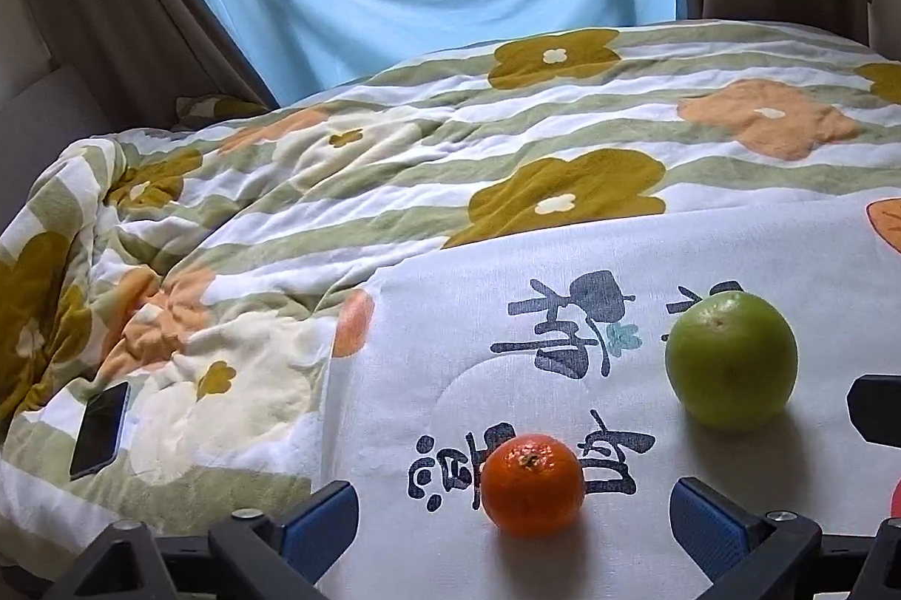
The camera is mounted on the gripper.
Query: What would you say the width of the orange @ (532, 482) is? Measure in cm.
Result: 3.5
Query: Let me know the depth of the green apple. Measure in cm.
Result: 18.5
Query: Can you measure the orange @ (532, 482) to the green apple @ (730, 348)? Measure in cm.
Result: 8.4
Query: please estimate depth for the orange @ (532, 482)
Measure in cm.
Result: 18.0
